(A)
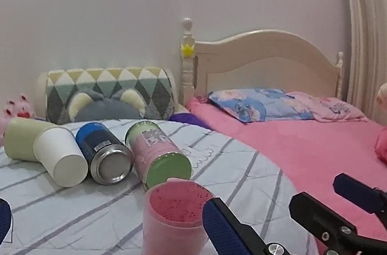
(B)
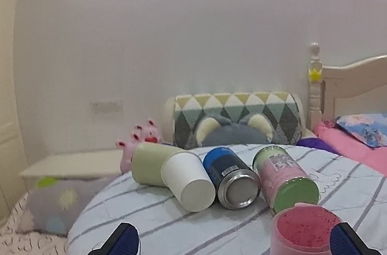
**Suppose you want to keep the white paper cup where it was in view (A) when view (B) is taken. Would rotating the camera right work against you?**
no

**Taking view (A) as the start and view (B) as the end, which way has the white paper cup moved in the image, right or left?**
right

